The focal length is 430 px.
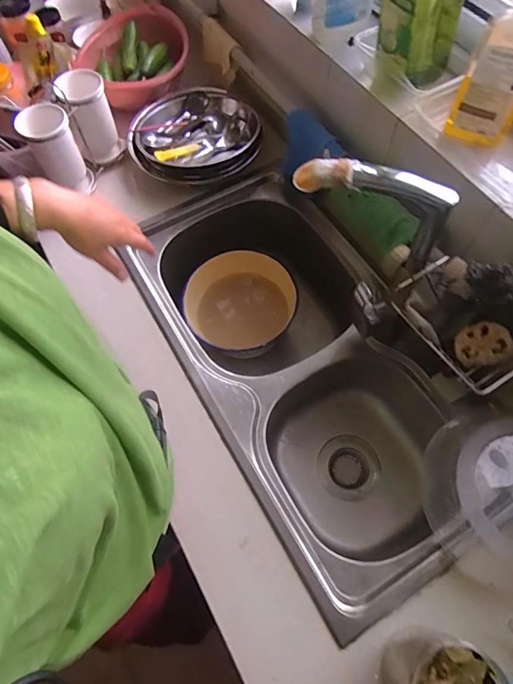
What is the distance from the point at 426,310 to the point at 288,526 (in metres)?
0.34

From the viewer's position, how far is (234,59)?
87.6 centimetres

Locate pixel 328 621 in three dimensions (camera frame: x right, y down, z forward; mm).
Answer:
(89, 348, 532)

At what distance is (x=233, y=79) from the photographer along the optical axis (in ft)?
3.13

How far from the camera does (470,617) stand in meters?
0.53

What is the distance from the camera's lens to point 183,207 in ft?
2.76

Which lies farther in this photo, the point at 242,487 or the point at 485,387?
the point at 242,487

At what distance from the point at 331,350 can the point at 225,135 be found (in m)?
0.49

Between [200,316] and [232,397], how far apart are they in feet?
0.91

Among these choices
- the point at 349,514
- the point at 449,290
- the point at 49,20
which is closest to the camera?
the point at 449,290

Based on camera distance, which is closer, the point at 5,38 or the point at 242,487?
the point at 242,487

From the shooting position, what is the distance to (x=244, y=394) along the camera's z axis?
0.67 m

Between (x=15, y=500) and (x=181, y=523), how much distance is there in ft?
1.34

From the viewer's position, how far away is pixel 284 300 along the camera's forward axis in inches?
34.86

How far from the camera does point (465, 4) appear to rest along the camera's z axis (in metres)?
0.62

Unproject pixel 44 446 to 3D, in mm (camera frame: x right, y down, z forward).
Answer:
(-120, 59, 242)

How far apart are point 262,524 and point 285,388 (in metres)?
0.21

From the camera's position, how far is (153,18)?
96.5 cm

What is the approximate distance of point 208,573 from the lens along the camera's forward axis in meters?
0.56

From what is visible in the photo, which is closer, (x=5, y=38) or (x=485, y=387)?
(x=485, y=387)

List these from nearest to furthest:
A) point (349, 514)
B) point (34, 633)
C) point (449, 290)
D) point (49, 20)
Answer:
point (34, 633) → point (449, 290) → point (349, 514) → point (49, 20)

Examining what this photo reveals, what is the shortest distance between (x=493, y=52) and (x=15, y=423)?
2.112ft

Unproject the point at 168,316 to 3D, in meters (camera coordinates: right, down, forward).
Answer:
(-0.153, -0.044, 0.739)
